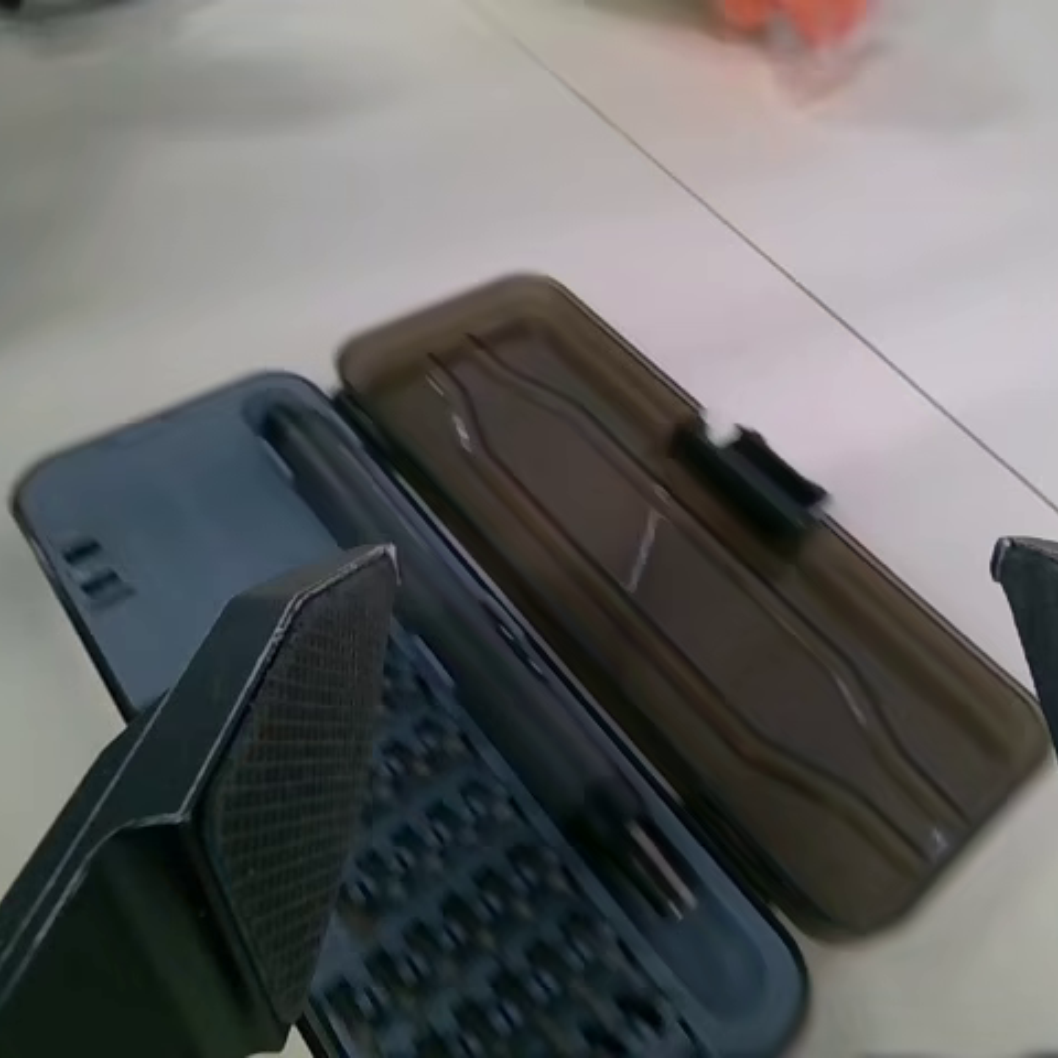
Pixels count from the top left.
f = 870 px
sensor-to-lid @ x=840, y=739 distance ... 21.2 cm.
the lid @ x=840, y=739 span ... 22.1 cm.
